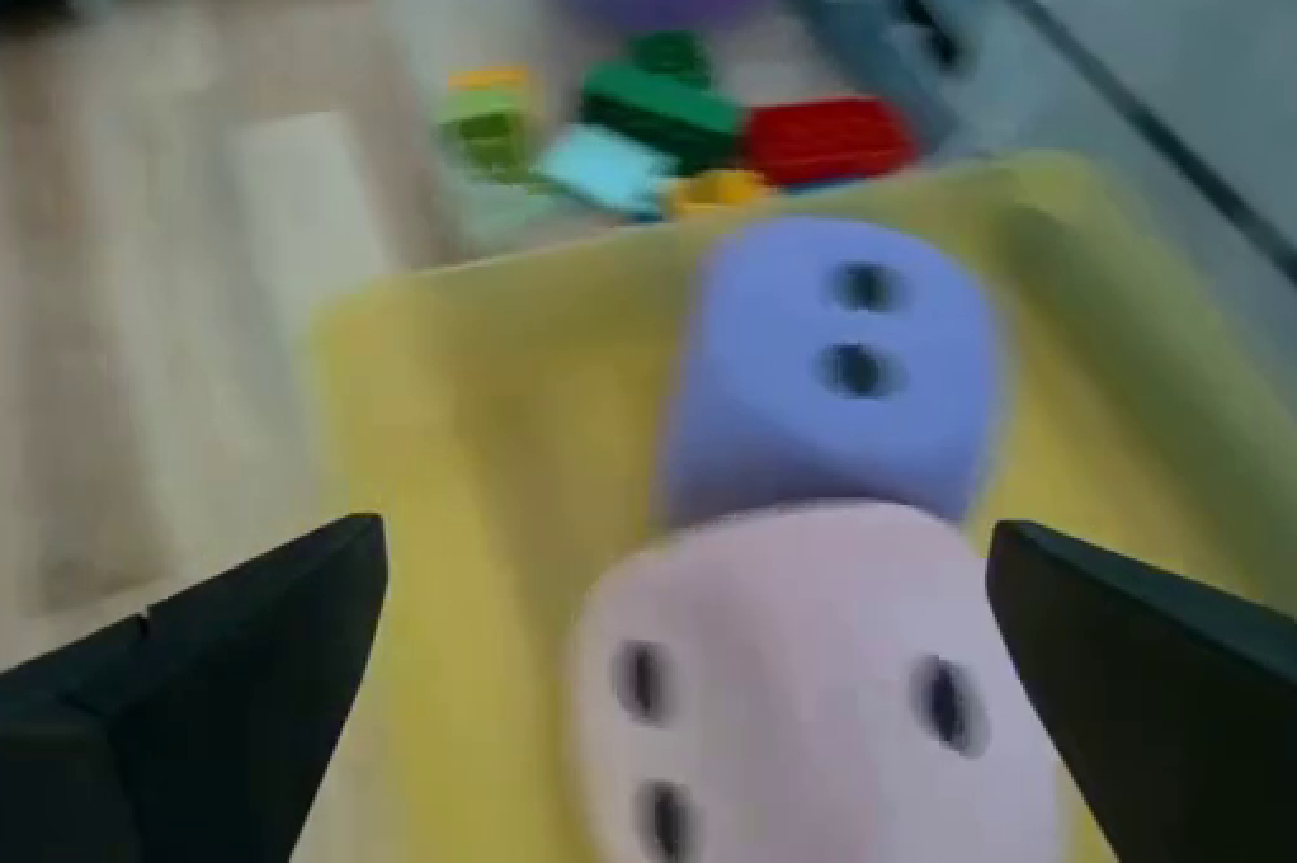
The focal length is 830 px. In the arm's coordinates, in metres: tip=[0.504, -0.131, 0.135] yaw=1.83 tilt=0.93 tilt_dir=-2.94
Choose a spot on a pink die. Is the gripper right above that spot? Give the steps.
Pink die: at (808, 732)
Where the gripper would land: (640, 691)
Error right in the image ≈ 0.028 m
Error up in the image ≈ -0.012 m
Image right, in the arm's axes = (cos(yaw), sin(yaw)) = (cos(1.83), sin(1.83)) = (-0.256, 0.967)
Image up, in the arm's axes = (-sin(yaw), cos(yaw)) = (-0.967, -0.256)
Move = error right × image right + error up × image up = 0.028 × (-0.256, 0.967) + (-0.012) × (-0.967, -0.256) = (0.004, 0.030) m
New position = tip + move = (0.504, -0.131) + (0.004, 0.030) = (0.508, -0.101) m
Distance to move = √(0.004² + 0.030²) = 0.030 m
Lined up (within 0.02 m)? 0.030 ≥ 0.02, so no
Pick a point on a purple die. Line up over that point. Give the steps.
Purple die: at (836, 394)
Where the gripper would land: (640, 691)
Error right in the image ≈ 0.047 m
Error up in the image ≈ 0.066 m
Image right, in the arm's axes = (cos(yaw), sin(yaw)) = (cos(1.83), sin(1.83)) = (-0.256, 0.967)
Image up, in the arm's axes = (-sin(yaw), cos(yaw)) = (-0.967, -0.256)
Move = error right × image right + error up × image up = 0.047 × (-0.256, 0.967) + 0.066 × (-0.967, -0.256) = (-0.076, 0.029) m
New position = tip + move = (0.504, -0.131) + (-0.076, 0.029) = (0.428, -0.102) m
Distance to move = √((-0.076)² + 0.029²) = 0.081 m
Lined up before the move (within 0.02 m)? 0.081 ≥ 0.02, so no
